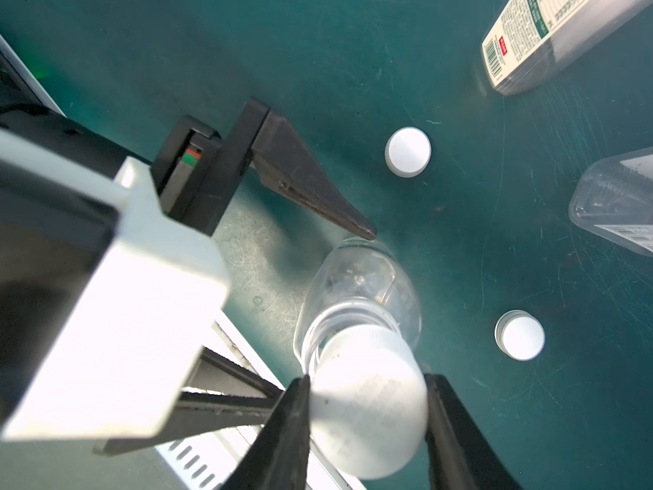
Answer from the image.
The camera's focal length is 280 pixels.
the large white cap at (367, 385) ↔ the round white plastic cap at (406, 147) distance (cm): 21.0
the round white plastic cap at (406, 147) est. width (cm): 4.0
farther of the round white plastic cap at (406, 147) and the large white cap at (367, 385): round white plastic cap
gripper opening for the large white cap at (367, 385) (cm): 3.4
